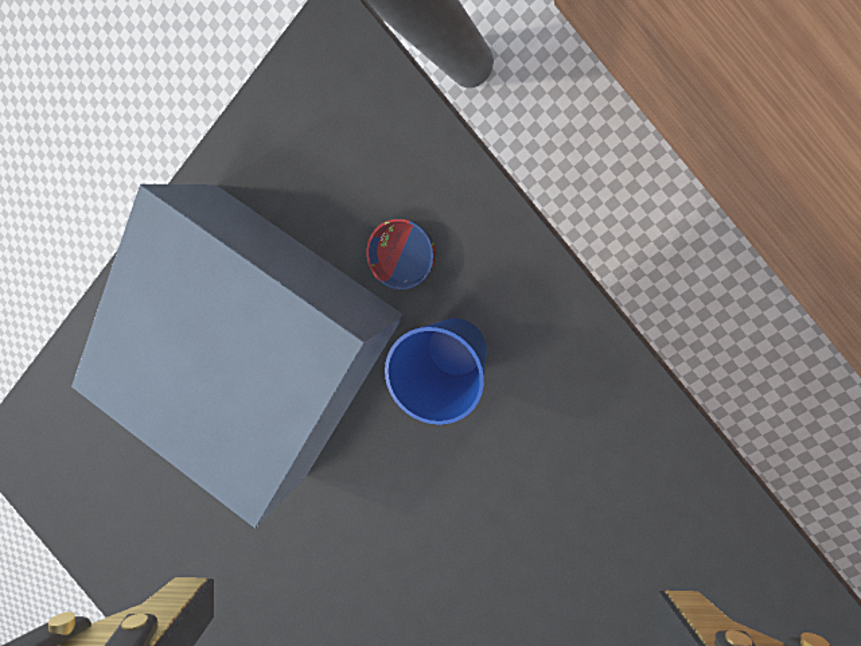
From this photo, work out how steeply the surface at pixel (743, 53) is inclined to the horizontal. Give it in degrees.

approximately 90°

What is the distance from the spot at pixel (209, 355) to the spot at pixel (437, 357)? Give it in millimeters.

approximately 210 millimeters

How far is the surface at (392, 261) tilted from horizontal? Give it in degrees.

approximately 0°

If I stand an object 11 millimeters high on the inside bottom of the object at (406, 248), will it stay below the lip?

yes

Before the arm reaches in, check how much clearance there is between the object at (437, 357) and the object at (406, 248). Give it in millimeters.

approximately 39 millimeters

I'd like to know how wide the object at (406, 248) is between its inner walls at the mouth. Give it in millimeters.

approximately 61 millimeters

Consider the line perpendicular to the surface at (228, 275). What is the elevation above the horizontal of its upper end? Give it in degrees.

approximately 90°

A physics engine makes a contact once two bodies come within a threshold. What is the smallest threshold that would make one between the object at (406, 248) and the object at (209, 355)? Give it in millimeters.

approximately 21 millimeters

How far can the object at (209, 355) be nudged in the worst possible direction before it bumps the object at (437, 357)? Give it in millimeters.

approximately 19 millimeters

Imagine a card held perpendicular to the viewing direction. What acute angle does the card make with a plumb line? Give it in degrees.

approximately 68°

